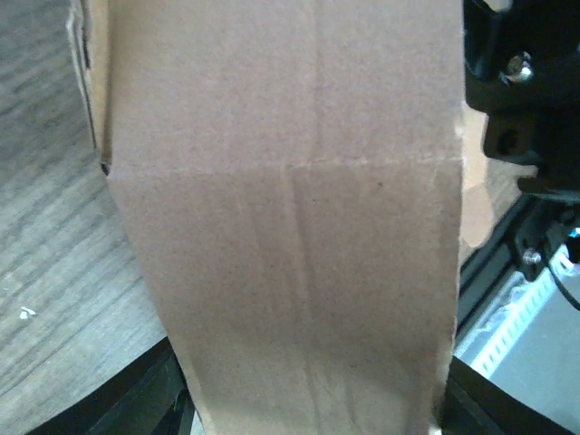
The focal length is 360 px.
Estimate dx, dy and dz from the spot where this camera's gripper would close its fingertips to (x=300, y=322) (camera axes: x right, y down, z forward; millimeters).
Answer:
(1, -16, -28)

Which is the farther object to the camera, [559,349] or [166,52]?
[559,349]

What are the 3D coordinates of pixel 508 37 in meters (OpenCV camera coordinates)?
(0.055, -0.047, 0.090)

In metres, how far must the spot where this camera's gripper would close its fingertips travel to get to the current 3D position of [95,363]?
0.133

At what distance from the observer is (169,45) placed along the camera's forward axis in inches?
2.36

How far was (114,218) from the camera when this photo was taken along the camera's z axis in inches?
6.61

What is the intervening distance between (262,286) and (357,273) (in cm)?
1.7

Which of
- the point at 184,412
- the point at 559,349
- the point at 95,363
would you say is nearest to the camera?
the point at 184,412

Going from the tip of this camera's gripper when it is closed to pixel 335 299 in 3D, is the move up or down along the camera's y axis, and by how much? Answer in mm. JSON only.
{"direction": "up", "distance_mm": 21}

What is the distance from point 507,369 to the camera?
0.367m

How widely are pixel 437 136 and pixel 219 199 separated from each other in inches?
1.38

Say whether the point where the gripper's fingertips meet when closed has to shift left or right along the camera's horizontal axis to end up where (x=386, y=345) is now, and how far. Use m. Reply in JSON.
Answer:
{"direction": "right", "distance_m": 0.017}

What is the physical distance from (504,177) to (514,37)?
0.836 feet

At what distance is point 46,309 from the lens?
0.529 feet

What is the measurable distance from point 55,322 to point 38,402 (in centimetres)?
4.0

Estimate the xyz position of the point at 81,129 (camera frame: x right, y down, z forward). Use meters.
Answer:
(-0.094, -0.040, 0.155)

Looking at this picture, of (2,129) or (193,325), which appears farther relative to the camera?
(2,129)

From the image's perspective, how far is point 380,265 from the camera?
0.195ft

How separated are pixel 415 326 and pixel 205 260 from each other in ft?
0.130

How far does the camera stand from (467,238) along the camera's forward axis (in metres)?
0.298

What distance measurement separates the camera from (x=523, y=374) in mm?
386

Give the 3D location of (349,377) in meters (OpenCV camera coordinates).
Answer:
(0.011, 0.032, 0.071)

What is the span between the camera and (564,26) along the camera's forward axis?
0.077m

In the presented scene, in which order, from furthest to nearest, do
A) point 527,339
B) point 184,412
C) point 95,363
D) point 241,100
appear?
point 527,339
point 95,363
point 184,412
point 241,100

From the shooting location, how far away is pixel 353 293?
0.062 meters

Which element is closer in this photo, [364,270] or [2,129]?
[364,270]

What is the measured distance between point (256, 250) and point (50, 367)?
164 mm
